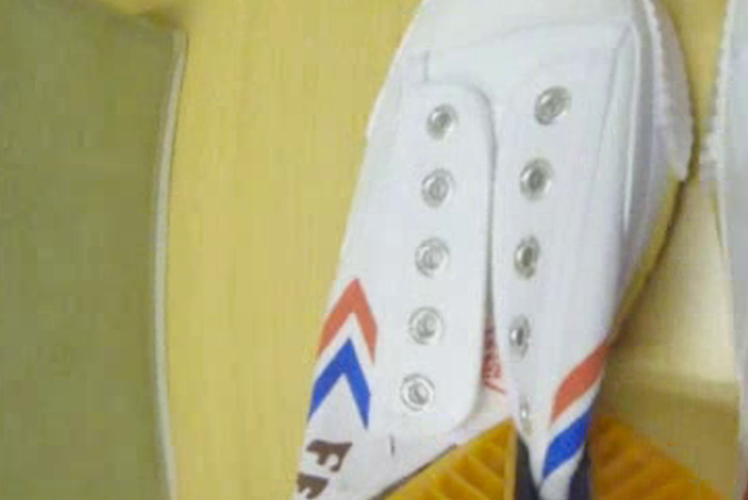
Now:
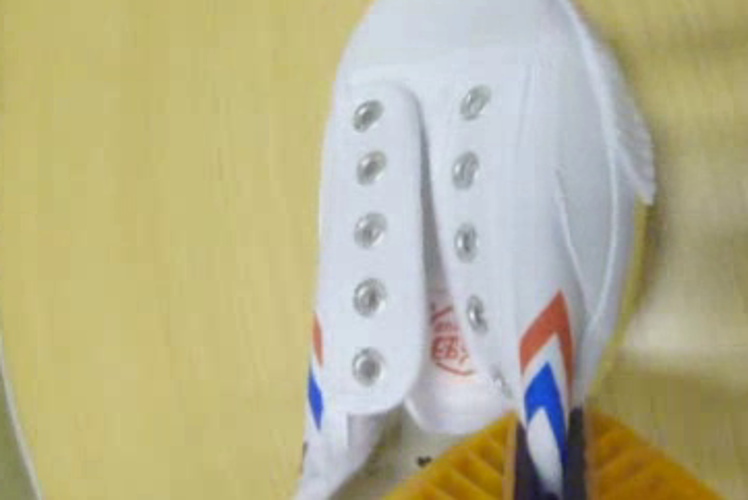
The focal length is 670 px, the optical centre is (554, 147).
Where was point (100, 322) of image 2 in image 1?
[300, 307]
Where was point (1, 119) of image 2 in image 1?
[195, 43]
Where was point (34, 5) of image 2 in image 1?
out of view
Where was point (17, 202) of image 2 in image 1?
[203, 143]
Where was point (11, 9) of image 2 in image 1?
out of view
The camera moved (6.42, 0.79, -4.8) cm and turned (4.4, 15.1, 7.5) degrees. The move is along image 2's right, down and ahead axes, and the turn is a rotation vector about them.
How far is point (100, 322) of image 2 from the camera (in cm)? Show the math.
Same point in image 1: (300, 307)
Lens distortion: too large to triangulate
Estimated depth ≈ 22.9 cm
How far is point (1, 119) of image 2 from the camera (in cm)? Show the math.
Same point in image 1: (195, 43)
Lens distortion: too large to triangulate
Estimated depth ≈ 27.2 cm
